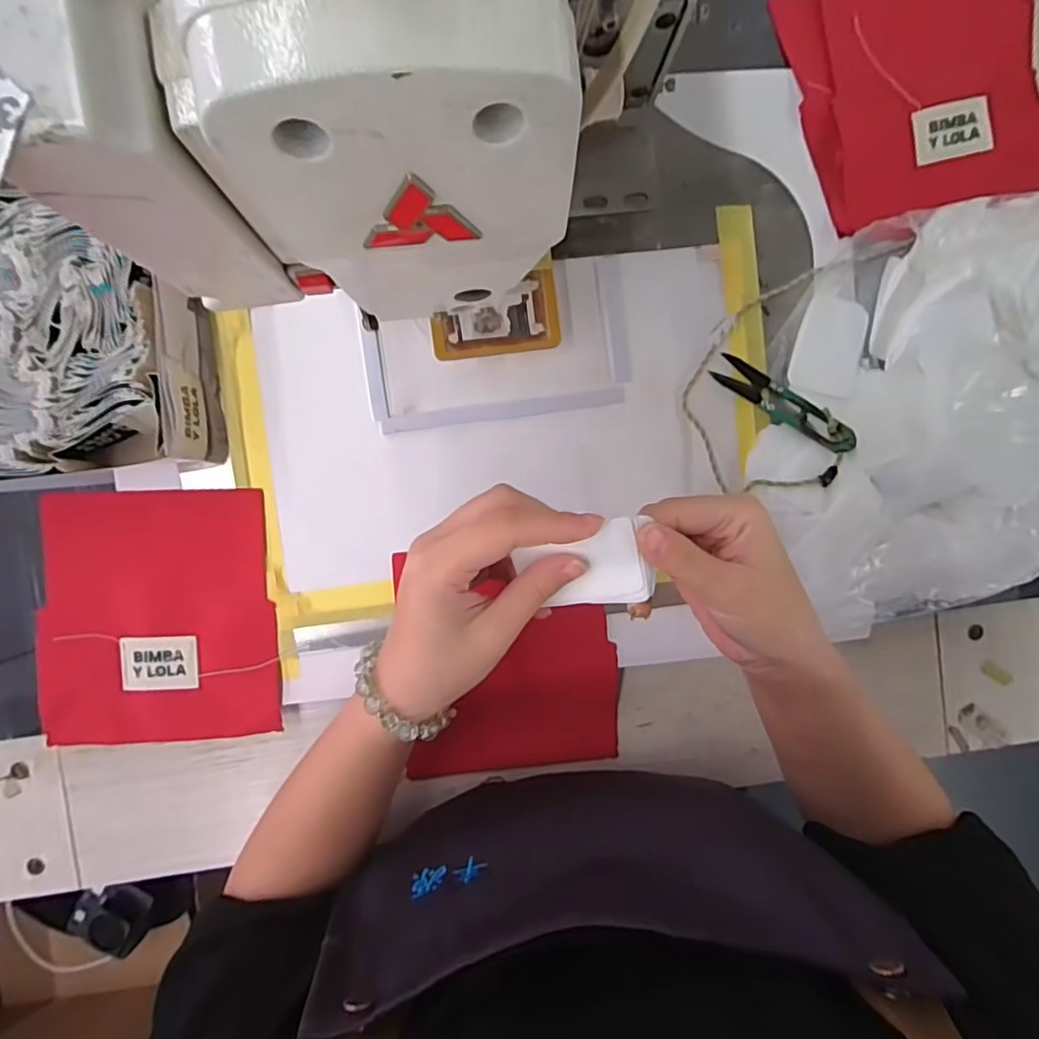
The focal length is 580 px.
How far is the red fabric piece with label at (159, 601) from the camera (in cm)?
38.2
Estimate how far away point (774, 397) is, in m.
0.387
